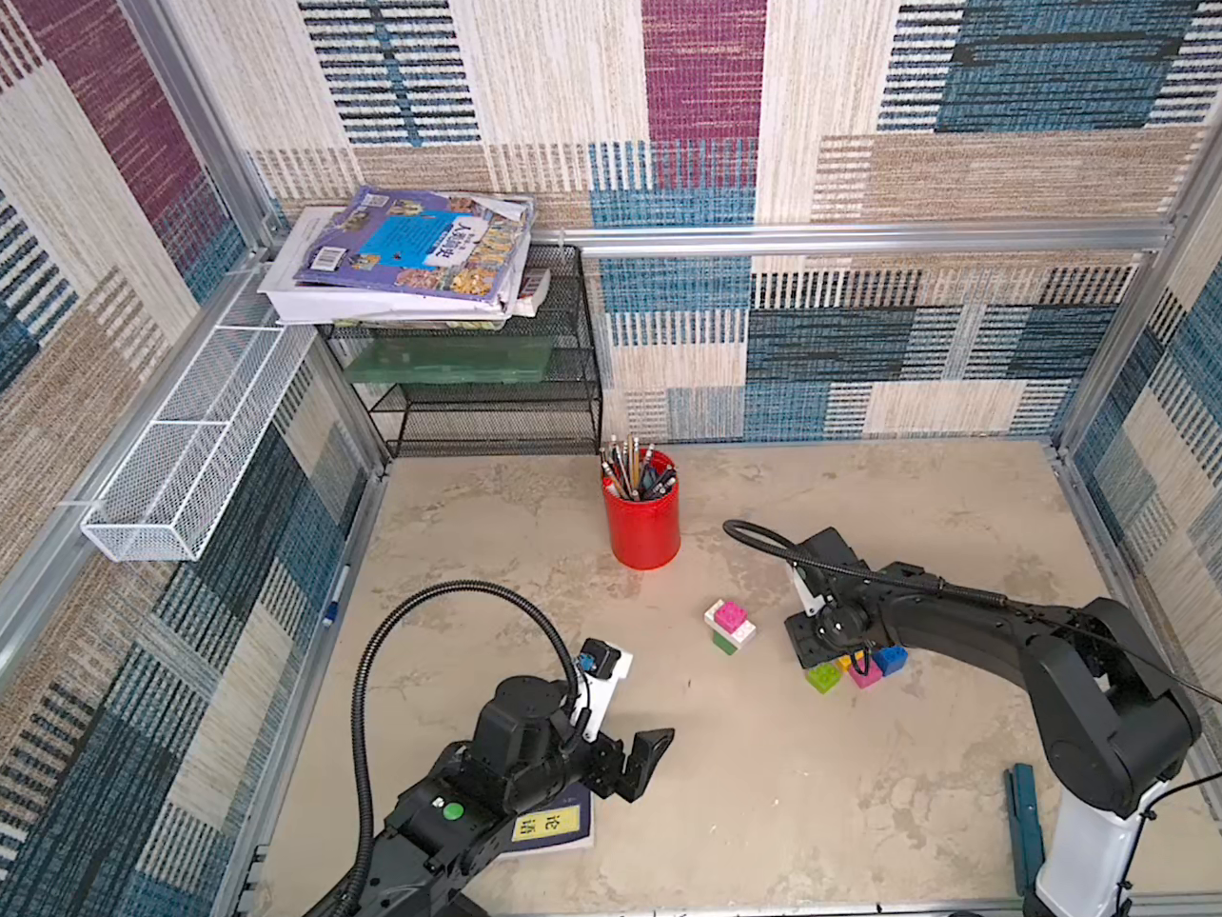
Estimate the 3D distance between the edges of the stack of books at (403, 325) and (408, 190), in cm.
20.0
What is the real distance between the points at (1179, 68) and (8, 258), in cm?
118.5
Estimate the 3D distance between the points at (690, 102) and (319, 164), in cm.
46.0
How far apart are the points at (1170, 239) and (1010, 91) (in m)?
0.318
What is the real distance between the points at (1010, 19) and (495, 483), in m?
0.922
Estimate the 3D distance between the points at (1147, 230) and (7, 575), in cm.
129.9
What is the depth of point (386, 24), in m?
0.769
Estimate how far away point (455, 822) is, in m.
0.573
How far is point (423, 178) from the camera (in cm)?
89.9
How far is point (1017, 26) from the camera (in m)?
0.784
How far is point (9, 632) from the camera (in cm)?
57.1
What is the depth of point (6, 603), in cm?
57.6
